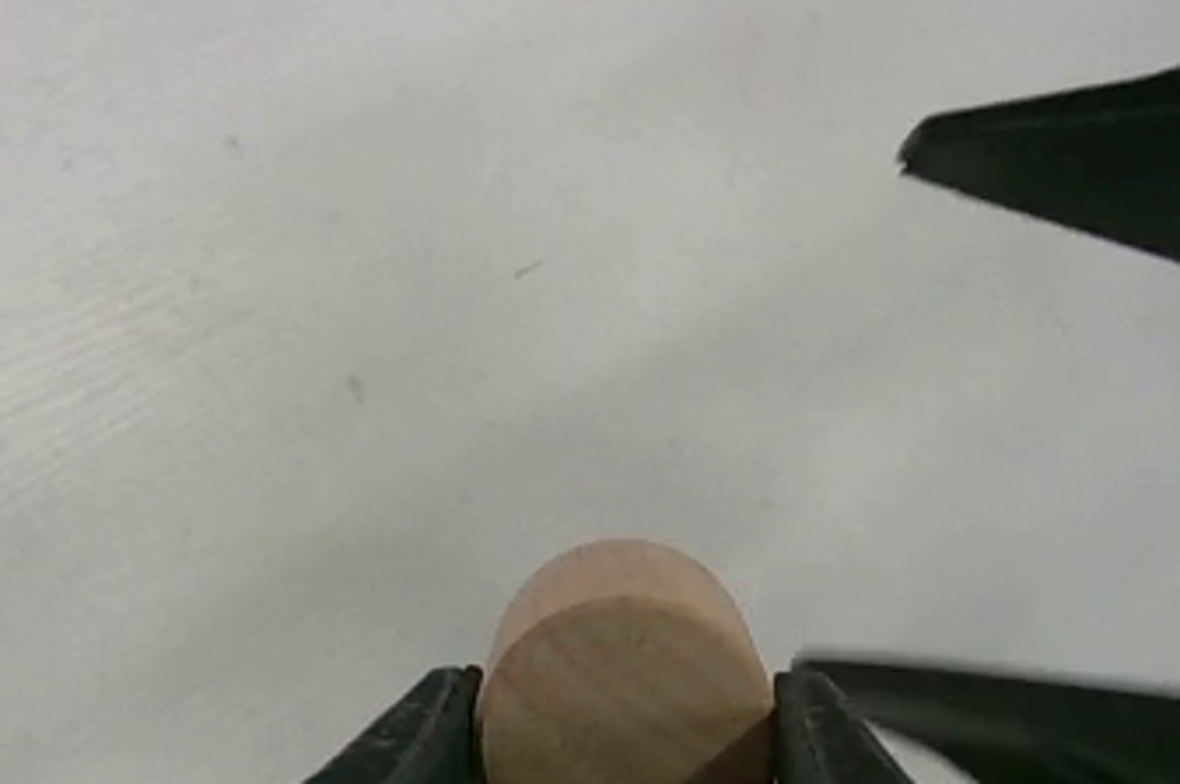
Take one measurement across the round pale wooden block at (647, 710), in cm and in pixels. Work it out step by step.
Real span ≈ 2.8 cm
Opposite edges: (477, 710), (772, 710)
Span in the image = 772 − 477 = 295 px
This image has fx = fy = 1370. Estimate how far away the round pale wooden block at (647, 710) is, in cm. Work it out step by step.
Distance from the camera = focal length × real span / span in the image = 1370 × 2.8 / 295 = 13.0 cm
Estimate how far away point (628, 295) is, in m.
0.41
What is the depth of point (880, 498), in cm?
45.5
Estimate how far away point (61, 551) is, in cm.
28.9
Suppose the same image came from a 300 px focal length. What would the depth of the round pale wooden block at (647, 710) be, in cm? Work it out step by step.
Distance from the camera = focal length × real span / span in the image = 300 × 2.8 / 295 = 2.8 cm
